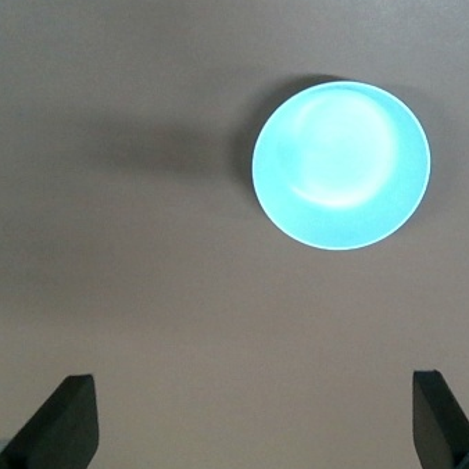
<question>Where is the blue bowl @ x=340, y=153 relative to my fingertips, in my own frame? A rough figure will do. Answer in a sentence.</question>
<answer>That's 50 mm right, 57 mm up and 241 mm forward.</answer>
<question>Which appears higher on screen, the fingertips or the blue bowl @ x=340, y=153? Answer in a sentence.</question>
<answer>In the photo, the blue bowl @ x=340, y=153 appears higher than the fingertips.</answer>
